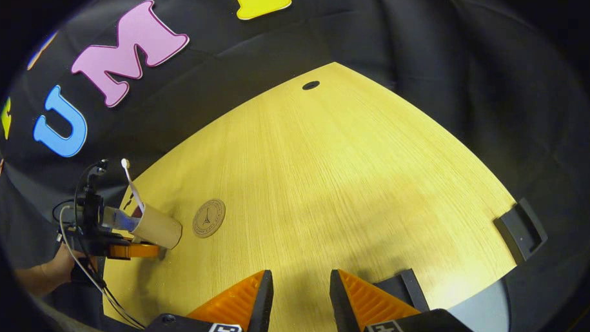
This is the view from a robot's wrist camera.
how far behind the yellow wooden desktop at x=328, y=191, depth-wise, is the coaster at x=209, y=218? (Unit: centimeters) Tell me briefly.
Roughly 8.3 cm.

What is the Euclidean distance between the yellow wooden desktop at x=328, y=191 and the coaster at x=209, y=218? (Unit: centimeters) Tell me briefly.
Around 24.8 cm, point to point.

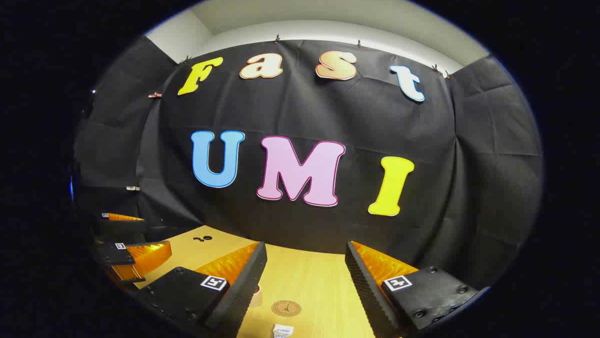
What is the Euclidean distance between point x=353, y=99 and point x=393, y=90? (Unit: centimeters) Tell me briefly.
Around 23.4 cm, point to point.

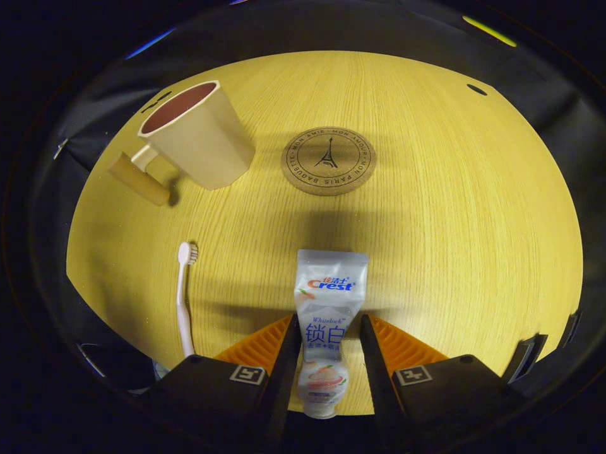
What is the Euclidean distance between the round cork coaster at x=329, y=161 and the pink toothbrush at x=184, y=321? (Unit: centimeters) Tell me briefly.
Around 24.2 cm, point to point.

